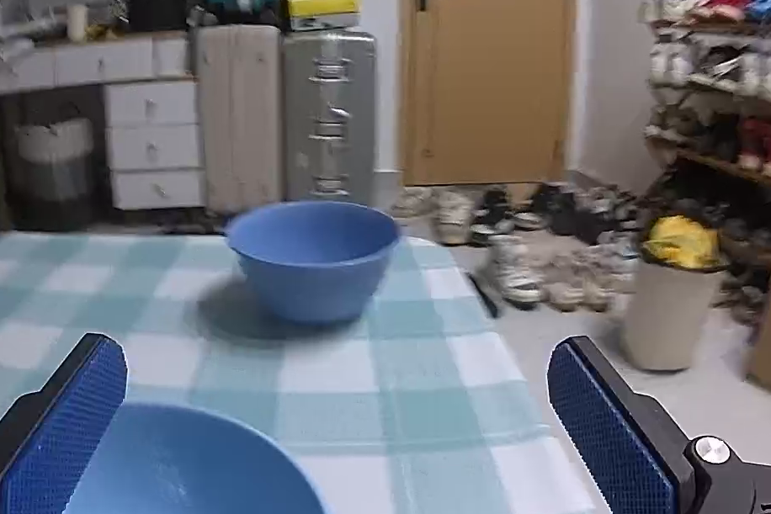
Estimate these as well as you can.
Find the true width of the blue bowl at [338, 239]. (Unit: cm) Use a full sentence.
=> The physical width of the blue bowl at [338, 239] comes out to 12.4cm.
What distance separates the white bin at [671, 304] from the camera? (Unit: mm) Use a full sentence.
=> Seen from the camera, the white bin at [671, 304] lies at a depth of 950mm.
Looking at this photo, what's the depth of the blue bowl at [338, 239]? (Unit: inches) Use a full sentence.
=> Seen from the camera, the blue bowl at [338, 239] lies at a depth of 21.7in.
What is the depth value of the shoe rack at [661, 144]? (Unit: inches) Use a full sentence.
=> Along the camera's viewing axis, the shoe rack at [661, 144] is 59.0in out.
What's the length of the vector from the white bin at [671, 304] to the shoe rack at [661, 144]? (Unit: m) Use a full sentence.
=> The distance separating the white bin at [671, 304] and the shoe rack at [661, 144] is roughly 0.776m.
